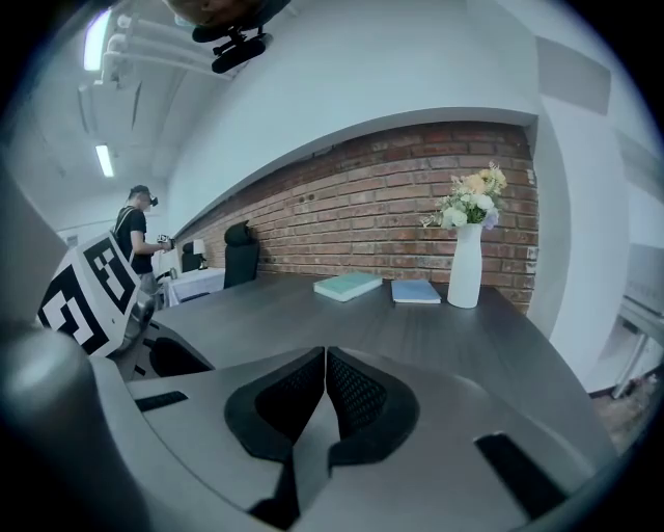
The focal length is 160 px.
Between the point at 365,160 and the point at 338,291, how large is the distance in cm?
61.0

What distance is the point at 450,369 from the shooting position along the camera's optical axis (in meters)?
0.192

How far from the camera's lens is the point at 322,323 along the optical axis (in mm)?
391

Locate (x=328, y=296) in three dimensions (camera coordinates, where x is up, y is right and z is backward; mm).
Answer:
(-100, -2, -566)

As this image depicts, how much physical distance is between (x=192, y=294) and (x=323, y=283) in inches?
47.52

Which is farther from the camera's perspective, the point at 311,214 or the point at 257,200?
the point at 257,200

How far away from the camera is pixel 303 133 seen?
24.22 inches

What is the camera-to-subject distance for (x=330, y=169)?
734 millimetres

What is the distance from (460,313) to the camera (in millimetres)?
346

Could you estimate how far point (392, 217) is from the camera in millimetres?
640

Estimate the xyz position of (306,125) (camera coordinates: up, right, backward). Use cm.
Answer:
(69.6, -10.8, -59.6)

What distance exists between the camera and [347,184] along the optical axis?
71.0 centimetres

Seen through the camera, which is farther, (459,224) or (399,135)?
(399,135)

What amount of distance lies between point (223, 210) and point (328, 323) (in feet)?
5.304

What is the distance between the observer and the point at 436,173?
0.508 meters

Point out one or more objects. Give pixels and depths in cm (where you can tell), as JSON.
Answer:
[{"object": "vase", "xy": [466, 267], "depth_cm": 35.7}, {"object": "books", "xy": [348, 285], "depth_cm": 57.9}, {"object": "person", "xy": [136, 224]}]

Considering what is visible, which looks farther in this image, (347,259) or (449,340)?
(347,259)

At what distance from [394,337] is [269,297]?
48.0 cm
